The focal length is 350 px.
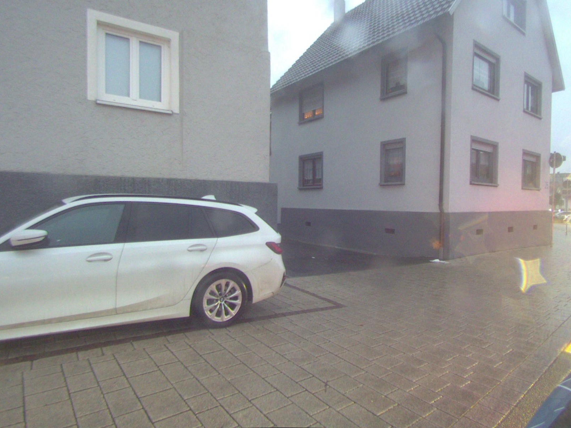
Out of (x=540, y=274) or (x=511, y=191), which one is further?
(x=511, y=191)

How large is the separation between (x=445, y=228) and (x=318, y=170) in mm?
6250

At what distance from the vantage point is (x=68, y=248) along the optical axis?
3.28m

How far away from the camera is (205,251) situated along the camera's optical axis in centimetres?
394

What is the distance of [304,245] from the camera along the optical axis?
12756mm

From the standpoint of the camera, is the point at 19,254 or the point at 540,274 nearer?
the point at 19,254

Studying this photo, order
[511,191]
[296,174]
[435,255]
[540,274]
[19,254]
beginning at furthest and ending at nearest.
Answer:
[296,174] > [511,191] > [435,255] > [540,274] > [19,254]

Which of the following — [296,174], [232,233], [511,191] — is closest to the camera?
[232,233]

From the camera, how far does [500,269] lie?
27.5 ft

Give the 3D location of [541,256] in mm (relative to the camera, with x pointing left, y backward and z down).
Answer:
(-7792, -10814, 1242)

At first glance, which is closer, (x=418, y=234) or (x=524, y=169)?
(x=418, y=234)

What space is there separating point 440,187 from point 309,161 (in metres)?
6.35

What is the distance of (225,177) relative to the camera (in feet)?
20.9

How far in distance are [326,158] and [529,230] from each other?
315 inches

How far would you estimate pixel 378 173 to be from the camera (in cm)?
1205

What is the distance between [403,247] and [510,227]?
4.18 m

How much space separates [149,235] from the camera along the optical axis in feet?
12.1

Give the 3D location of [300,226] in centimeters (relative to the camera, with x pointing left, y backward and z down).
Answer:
(-67, -1545, 52)

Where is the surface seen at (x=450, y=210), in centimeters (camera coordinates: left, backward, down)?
(-467, -1002, -10)

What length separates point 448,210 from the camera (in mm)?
10039

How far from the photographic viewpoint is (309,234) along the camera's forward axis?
15.0 m

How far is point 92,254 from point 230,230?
1.44 metres

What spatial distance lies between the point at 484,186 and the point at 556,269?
3141mm
